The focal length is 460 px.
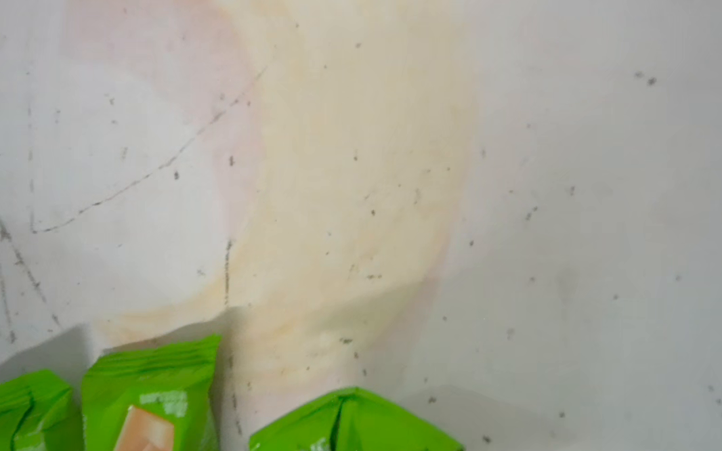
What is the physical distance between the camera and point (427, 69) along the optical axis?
0.389ft

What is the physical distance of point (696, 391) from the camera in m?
0.10

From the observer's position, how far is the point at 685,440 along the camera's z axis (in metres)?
0.10

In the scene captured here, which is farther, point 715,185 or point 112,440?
point 112,440

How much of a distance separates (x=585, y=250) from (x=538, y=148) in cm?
2.5

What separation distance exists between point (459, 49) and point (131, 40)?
0.10m

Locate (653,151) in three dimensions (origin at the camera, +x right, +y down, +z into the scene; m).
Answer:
(0.066, -0.015, 0.104)

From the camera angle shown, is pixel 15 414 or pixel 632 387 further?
pixel 15 414

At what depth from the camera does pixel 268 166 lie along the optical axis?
0.433ft

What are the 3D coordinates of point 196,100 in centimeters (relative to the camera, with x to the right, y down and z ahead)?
(-5.0, -3.5, 14.0)

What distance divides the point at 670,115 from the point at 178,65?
133 millimetres

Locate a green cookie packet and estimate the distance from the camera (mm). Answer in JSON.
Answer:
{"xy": [355, 435], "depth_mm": 87}

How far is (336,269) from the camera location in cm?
12.5

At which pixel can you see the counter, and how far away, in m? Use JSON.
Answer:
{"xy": [698, 266], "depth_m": 0.101}

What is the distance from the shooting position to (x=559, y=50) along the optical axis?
110 millimetres

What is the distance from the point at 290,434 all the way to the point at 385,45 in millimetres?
92

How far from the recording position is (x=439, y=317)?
4.59 inches

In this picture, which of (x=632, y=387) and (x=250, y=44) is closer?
(x=632, y=387)

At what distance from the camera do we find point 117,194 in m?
0.15
